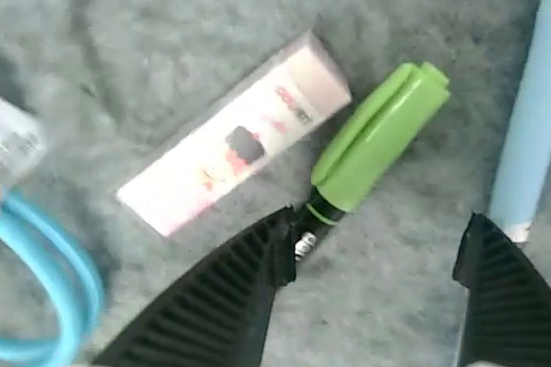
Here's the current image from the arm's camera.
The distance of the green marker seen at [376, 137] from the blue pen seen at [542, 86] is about 0.041 m.
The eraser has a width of 0.017 m.
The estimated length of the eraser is 0.064 m.
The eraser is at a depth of 0.117 m.
